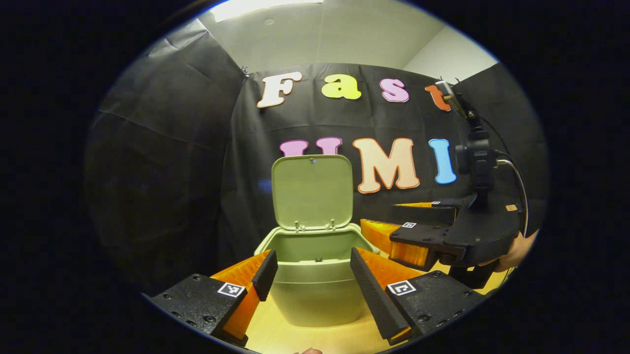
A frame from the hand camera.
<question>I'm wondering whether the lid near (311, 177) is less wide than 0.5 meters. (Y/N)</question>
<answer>Y</answer>
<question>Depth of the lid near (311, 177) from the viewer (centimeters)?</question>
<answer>Somewhere near 35.6 centimeters.</answer>
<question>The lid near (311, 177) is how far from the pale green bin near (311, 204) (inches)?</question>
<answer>About 2.9 inches apart.</answer>
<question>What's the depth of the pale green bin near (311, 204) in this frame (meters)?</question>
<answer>I'd estimate 0.366 meters.</answer>
